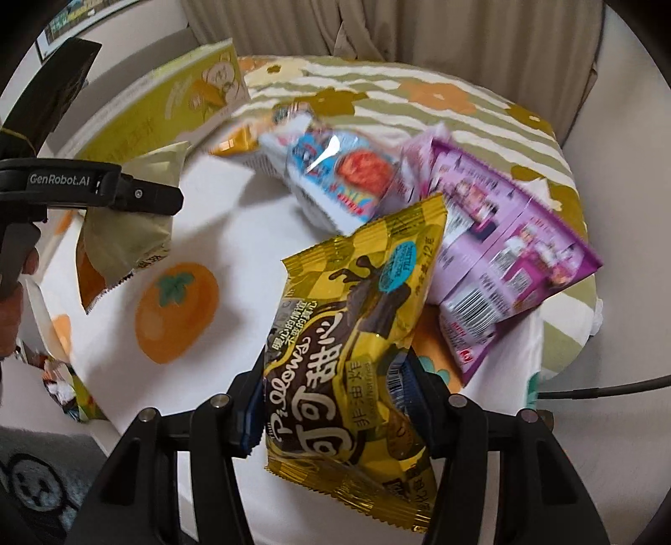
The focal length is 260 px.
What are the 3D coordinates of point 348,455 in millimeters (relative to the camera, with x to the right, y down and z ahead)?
(4, 54, 69)

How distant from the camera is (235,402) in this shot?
76mm

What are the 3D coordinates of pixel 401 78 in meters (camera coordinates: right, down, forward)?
(0.245, -0.783, 0.710)

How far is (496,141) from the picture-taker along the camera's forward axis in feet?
1.765

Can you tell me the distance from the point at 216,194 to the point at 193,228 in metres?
0.048

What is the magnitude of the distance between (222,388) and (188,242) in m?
0.152

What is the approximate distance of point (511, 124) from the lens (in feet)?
1.959

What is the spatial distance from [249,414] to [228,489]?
31 mm

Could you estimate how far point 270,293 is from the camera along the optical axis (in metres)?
0.197

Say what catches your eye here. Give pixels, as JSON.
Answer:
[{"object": "gold chocolate-pillow bag", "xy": [357, 336]}, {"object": "purple pack", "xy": [503, 252]}, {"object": "black cable", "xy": [608, 390]}]

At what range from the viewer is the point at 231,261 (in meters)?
0.213

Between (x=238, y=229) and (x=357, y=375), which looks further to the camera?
(x=238, y=229)

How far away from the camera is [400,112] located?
595mm

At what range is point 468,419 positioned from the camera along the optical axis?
64 mm

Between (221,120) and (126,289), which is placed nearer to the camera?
(126,289)

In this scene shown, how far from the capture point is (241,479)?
0.443 feet

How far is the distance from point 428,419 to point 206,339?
0.572 ft

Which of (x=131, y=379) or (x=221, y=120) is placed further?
(x=221, y=120)
